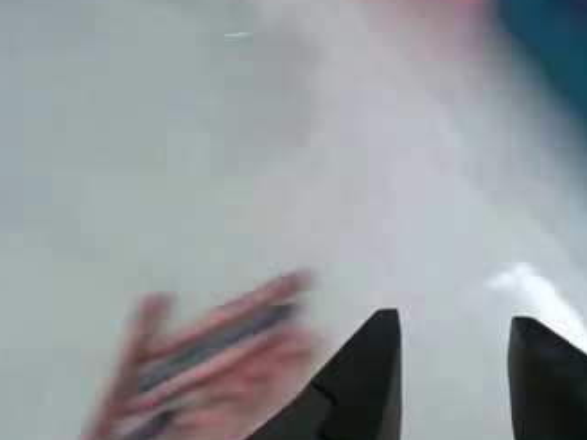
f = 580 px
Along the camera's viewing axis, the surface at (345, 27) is 37.1cm out.
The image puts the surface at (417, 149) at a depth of 30.7cm.
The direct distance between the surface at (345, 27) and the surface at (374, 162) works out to 10.8cm.
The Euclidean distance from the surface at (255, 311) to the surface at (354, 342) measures 20.1cm.
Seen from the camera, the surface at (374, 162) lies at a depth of 31.2cm.
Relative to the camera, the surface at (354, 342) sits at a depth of 9.0cm.
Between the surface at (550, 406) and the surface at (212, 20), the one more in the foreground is the surface at (550, 406).
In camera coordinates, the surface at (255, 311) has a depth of 28.8cm.
